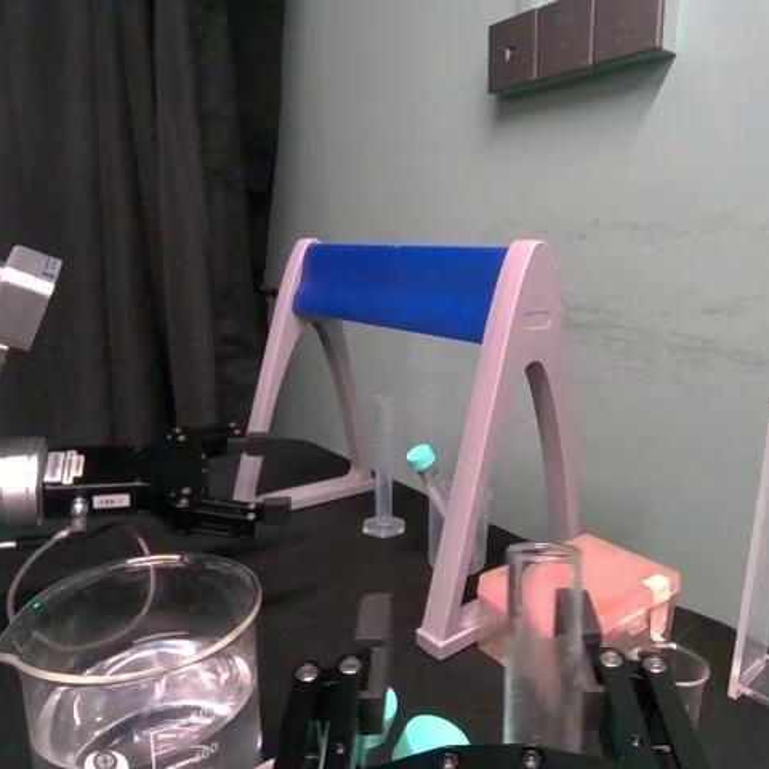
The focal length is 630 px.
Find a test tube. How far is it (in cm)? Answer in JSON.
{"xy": [380, 527], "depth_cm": 60.9}
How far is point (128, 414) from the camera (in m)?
1.027
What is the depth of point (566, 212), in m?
0.834
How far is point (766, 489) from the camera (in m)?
0.360
